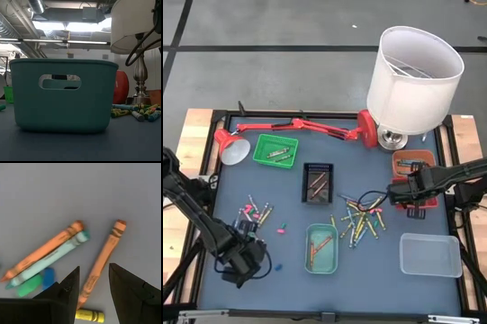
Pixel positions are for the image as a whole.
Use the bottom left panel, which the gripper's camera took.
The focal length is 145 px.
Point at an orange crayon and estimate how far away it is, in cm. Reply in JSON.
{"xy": [105, 254], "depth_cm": 12.0}
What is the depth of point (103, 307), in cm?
14.1
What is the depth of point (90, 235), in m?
0.122
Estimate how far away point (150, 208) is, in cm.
11.5
